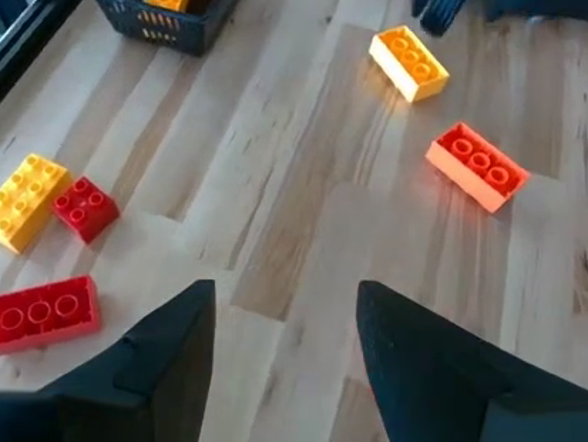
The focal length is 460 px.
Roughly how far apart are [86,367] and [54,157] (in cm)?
32.7

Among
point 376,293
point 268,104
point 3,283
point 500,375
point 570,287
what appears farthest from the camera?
point 268,104

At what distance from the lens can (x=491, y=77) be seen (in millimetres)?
421

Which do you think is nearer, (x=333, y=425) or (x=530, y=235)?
(x=333, y=425)

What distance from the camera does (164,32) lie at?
1.254 feet

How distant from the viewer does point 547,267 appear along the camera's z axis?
33.5cm

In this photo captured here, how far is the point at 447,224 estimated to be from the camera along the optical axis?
34.5 centimetres

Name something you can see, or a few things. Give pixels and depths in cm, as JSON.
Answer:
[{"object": "small red block", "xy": [86, 206], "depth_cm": 30.3}, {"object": "yellow block", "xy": [19, 200], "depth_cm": 29.6}]

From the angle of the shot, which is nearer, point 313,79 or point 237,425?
point 237,425

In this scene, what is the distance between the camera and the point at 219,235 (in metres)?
0.323

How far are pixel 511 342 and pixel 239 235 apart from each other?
0.191 meters

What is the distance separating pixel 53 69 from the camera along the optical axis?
384mm

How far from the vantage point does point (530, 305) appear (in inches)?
12.62

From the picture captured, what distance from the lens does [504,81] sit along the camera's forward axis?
42.0 centimetres

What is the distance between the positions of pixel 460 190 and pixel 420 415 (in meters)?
0.304

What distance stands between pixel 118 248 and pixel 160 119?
0.118 m

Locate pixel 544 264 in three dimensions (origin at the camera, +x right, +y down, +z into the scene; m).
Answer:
(0.173, 0.030, 0.336)

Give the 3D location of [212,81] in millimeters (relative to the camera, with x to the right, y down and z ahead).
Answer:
(-70, -119, 391)
